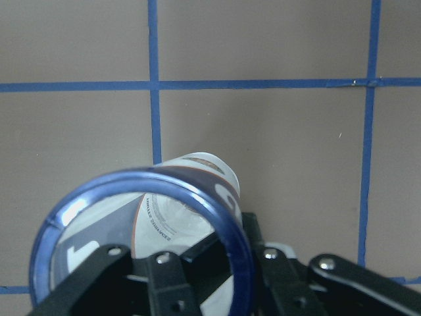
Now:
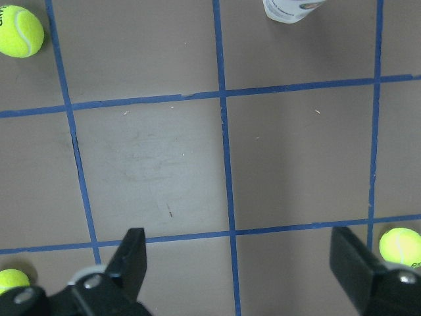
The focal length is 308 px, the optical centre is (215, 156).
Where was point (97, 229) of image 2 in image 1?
out of view
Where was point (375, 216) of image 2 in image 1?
out of view
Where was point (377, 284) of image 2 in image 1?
on the gripper
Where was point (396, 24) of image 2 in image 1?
[384, 211]
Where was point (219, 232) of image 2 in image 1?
out of view
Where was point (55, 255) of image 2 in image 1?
out of view
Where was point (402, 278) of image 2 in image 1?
on the gripper
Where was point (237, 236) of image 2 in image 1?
out of view
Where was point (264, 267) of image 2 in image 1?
out of view
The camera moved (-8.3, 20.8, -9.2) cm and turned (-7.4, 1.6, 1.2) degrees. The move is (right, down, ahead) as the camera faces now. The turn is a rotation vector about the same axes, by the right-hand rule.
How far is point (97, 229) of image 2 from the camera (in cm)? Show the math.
Match in image 1: out of view, so can't triangulate
Depth by eye ≈ 52.1 cm
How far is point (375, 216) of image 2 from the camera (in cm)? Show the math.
Match in image 1: out of view, so can't triangulate
Depth by eye ≈ 52.5 cm
